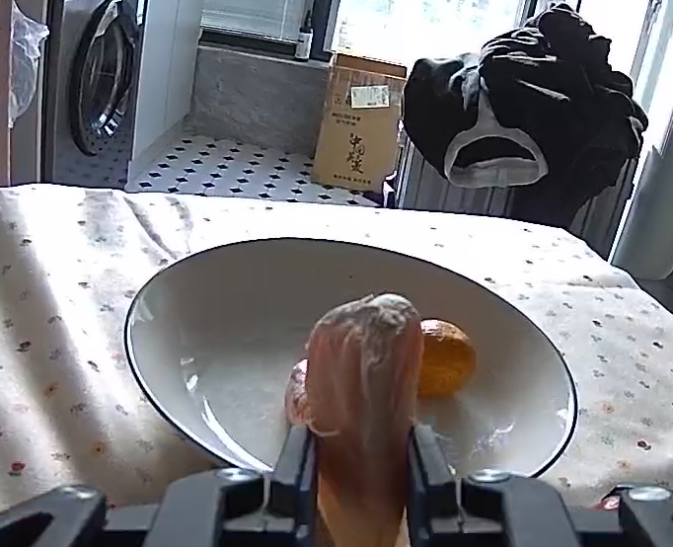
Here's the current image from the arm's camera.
Prompt: the camera and the spot at (272,146) less than 100 centimetres apart? Write 1 for yes and 0 for no.
Response: 0

Prompt: the camera and the spot at (131,527) less than 4.1 centimetres apart? Write 1 for yes and 0 for no.
Response: 0

Prompt: the camera and the spot at (119,94) less than 400 centimetres apart? Write 1 for yes and 0 for no.
Response: 1

Prompt: the camera and the spot at (210,347) less than 65 centimetres apart? Write 1 for yes and 0 for no.
Response: 1

Prompt: the camera and the spot at (514,123) less than 59 centimetres apart? Write 1 for yes and 0 for no.
Response: 0

Prompt: the camera and the spot at (440,108) less than 300 centimetres apart? Write 1 for yes and 0 for no.
Response: 1

Prompt: The spot at (39,371) is less than 20 centimetres from camera, true? Write 1 for yes and 0 for no.
Response: 0

